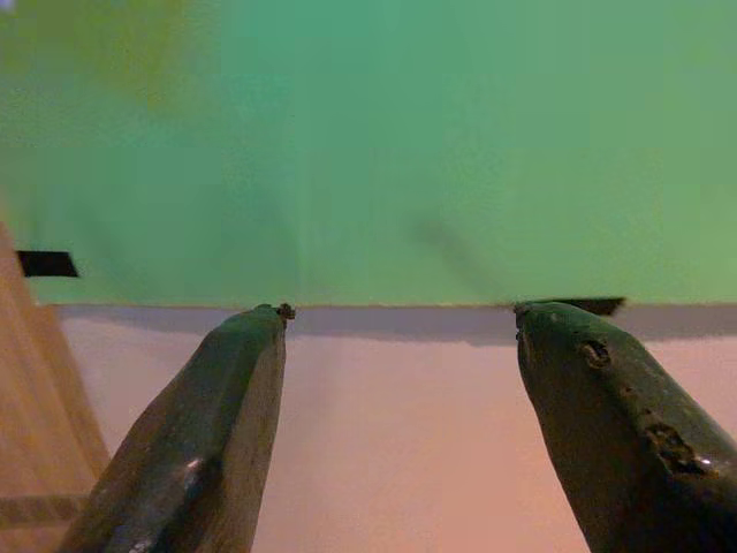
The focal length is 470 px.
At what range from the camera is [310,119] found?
0.231m

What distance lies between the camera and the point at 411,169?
24.7 cm

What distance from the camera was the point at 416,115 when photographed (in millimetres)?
234

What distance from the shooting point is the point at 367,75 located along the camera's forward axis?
0.731ft

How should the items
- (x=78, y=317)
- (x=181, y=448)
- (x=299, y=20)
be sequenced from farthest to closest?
(x=78, y=317)
(x=299, y=20)
(x=181, y=448)

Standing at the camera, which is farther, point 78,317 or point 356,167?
point 78,317

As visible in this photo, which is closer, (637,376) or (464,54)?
(637,376)

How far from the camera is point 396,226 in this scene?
26.3cm

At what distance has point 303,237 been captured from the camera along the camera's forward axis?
26.2 centimetres

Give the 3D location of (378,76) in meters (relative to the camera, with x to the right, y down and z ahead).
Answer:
(0.005, -0.094, 0.223)

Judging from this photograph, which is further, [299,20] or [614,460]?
[299,20]

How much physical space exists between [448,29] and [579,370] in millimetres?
192

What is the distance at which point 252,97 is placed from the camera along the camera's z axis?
0.224 meters

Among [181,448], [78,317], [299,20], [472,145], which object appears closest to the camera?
[181,448]

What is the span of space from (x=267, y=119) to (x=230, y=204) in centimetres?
5.0

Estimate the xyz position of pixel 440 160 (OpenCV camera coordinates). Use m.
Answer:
(0.039, -0.059, 0.246)

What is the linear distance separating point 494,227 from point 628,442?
0.215 meters

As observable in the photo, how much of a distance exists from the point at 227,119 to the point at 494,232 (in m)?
0.158

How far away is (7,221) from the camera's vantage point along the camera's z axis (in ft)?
0.810

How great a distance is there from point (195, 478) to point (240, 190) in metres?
0.207

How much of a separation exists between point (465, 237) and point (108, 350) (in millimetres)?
242

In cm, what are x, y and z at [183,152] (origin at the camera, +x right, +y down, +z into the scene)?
(-9.3, -6.0, 23.5)

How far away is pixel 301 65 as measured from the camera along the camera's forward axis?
218 mm
